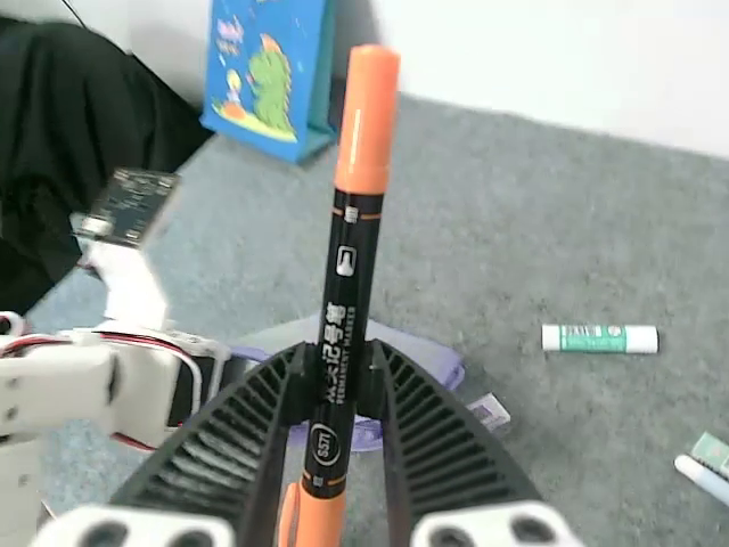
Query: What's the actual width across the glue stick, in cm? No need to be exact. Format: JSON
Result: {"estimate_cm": 2}
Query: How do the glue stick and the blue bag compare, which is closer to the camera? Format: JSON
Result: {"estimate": "glue stick"}
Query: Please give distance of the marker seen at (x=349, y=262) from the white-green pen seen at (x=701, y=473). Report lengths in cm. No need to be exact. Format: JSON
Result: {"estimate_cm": 33}
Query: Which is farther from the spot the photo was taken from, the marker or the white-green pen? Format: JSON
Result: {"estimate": "white-green pen"}
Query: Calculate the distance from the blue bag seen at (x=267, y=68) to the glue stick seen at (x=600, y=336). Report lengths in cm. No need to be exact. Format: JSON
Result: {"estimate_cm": 50}
